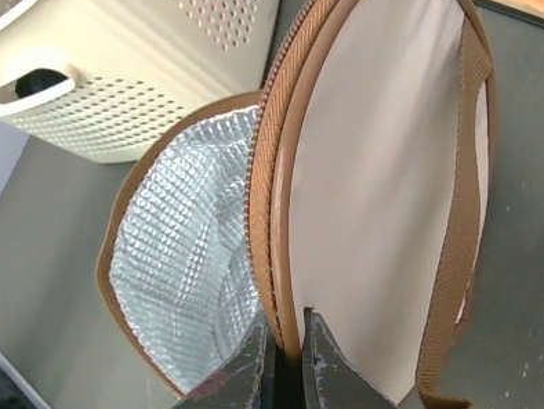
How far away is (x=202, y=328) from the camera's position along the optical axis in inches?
9.36

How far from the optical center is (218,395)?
8.7 centimetres

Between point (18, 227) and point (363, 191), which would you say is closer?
point (363, 191)

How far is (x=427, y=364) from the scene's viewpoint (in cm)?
18.5

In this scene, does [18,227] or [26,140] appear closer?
[18,227]

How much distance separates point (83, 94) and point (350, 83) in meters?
0.330

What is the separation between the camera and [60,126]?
0.489m

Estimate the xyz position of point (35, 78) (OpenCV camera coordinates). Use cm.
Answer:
(-17.7, -9.4, 42.7)

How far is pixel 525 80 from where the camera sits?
341 mm

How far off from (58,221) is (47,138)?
11.4 centimetres

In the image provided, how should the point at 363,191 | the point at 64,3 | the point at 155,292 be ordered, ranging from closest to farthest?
1. the point at 363,191
2. the point at 155,292
3. the point at 64,3

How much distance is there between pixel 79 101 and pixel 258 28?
15.9cm

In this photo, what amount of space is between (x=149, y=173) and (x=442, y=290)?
0.465 feet

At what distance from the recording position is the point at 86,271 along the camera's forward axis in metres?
0.547

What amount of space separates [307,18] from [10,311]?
58.3 centimetres

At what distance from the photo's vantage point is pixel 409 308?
0.179 meters

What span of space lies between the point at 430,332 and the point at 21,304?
0.529m

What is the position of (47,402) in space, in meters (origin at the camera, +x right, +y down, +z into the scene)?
(-0.213, 0.188, 0.511)

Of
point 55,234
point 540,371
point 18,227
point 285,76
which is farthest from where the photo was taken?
point 18,227

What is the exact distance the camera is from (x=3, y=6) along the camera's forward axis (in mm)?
564

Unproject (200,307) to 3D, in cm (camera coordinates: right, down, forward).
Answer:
(-3.1, 4.6, 24.1)

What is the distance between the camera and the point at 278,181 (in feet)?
0.384
